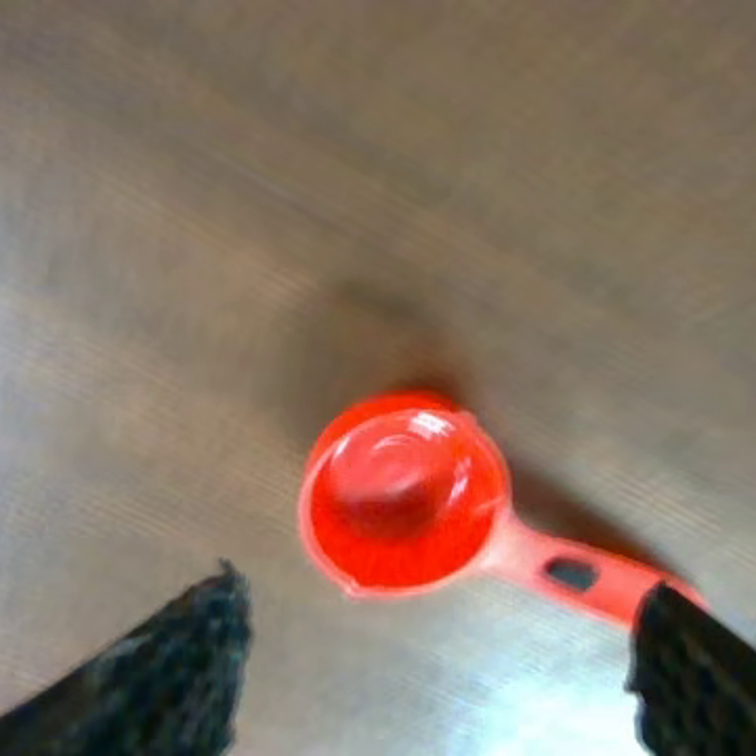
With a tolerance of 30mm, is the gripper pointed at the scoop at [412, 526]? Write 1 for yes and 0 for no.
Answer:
0
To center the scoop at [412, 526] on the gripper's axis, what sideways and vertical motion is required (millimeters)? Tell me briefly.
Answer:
Move 12mm to the left and 68mm down.
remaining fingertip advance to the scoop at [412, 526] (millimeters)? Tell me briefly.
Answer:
107mm in the pointing direction.
